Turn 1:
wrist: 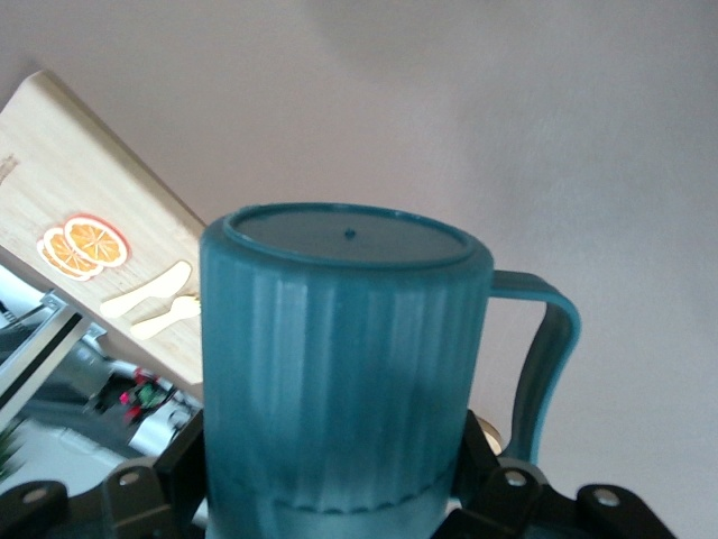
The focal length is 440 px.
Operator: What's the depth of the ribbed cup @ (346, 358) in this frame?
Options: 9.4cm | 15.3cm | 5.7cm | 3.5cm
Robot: 9.4cm
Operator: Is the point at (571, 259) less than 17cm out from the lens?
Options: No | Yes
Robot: No
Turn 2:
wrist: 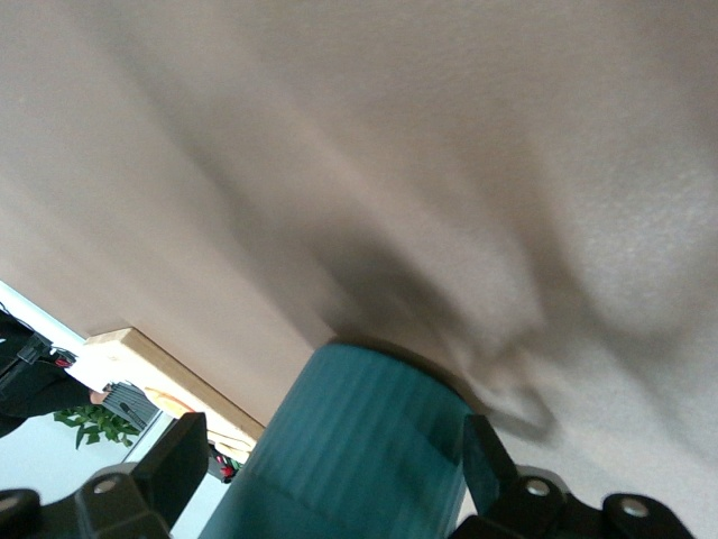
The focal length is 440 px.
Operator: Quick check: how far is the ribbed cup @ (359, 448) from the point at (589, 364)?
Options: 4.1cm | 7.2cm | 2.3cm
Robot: 7.2cm
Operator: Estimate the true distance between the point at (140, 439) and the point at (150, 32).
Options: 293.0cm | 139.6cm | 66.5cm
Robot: 66.5cm
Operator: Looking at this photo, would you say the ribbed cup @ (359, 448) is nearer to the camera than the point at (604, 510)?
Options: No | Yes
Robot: No
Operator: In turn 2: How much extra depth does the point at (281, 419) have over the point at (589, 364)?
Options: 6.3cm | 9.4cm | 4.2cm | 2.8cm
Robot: 4.2cm
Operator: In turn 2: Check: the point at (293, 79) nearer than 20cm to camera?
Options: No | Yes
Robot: Yes
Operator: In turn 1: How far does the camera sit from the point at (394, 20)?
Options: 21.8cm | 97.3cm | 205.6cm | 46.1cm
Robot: 21.8cm
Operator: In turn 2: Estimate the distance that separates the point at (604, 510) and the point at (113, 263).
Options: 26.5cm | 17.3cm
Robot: 26.5cm
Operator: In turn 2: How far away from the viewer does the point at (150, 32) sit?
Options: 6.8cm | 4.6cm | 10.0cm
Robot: 10.0cm
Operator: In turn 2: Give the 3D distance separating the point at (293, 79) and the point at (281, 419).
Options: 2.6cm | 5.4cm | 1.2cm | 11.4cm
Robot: 11.4cm
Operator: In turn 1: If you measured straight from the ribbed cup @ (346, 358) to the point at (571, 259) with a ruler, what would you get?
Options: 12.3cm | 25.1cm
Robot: 25.1cm
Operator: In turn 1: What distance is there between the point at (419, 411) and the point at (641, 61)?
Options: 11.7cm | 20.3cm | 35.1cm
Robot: 20.3cm
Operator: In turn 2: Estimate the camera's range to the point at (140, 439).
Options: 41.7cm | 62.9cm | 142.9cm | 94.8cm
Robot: 62.9cm
